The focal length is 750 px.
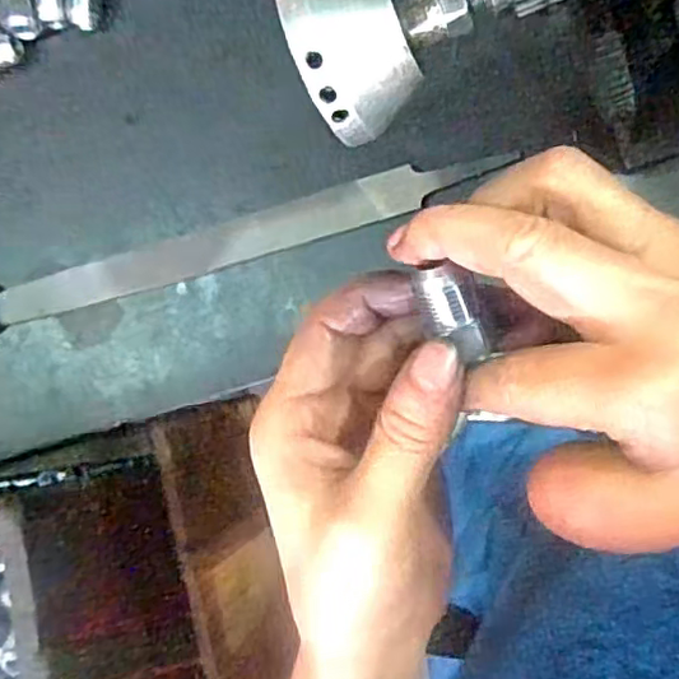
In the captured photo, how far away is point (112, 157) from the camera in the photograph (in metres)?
0.442

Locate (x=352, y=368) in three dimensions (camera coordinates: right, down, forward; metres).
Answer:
(0.005, 0.009, 0.243)

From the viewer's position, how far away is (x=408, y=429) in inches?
8.31

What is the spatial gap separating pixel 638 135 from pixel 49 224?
0.336 metres

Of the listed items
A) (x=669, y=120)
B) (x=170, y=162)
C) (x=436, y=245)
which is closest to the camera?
(x=436, y=245)

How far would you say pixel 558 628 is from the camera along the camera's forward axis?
28.4 cm

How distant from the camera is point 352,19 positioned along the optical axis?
212mm

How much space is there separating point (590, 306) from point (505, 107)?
21.0cm

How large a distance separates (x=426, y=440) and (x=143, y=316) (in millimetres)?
270

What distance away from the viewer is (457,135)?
37.1cm

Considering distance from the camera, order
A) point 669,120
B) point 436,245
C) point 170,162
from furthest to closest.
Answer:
point 170,162, point 669,120, point 436,245

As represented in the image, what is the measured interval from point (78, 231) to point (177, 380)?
10.4 cm

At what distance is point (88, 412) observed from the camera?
46.2 cm

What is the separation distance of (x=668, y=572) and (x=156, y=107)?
35.3 cm

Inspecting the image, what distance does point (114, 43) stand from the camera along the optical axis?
0.434 meters

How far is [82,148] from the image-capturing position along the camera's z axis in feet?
1.466

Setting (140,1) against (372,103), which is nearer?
(372,103)

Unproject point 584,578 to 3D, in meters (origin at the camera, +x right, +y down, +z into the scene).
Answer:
(0.103, 0.100, 0.303)

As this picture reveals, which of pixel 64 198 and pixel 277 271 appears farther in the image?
pixel 64 198

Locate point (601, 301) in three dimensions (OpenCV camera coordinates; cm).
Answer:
(6.6, -1.0, 17.9)

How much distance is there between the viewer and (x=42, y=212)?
463 mm

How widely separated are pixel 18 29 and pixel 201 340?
0.198 m

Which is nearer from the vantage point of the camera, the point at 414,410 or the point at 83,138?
the point at 414,410
